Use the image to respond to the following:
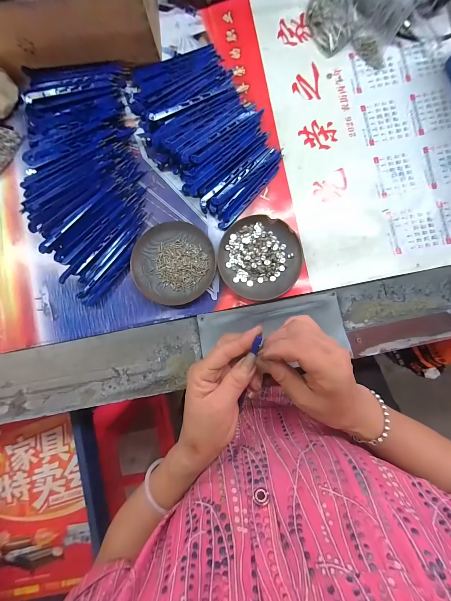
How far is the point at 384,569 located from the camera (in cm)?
17.3

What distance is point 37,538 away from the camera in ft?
1.75

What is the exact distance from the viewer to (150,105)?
1.151ft

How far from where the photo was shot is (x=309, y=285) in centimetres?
35.4

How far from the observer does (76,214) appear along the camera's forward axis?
34.4 centimetres

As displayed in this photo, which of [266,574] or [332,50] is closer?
[266,574]

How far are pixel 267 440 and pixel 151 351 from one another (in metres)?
0.19

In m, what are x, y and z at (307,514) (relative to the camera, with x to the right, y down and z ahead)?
(0.070, 0.182, 0.218)

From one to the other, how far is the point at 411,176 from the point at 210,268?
0.32m

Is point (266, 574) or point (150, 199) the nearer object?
point (266, 574)

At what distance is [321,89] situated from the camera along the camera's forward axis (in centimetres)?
36.3

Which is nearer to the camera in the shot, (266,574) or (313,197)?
(266,574)

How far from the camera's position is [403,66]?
36.1 cm

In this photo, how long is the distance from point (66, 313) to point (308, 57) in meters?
0.52

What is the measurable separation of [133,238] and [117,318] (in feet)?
0.39

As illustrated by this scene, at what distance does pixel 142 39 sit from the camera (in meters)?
0.33

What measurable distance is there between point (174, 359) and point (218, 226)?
7.99 inches

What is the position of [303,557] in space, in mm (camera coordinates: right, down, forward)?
(59, 193, 192)

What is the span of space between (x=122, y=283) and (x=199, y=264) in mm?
119

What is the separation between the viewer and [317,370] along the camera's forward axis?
0.21 metres

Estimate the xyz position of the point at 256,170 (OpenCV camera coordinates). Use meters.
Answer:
(0.044, -0.187, 0.358)

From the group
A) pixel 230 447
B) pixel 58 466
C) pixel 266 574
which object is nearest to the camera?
pixel 266 574

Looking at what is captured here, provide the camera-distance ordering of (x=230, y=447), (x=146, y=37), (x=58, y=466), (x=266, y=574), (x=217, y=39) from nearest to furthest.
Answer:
(x=266, y=574)
(x=230, y=447)
(x=146, y=37)
(x=217, y=39)
(x=58, y=466)
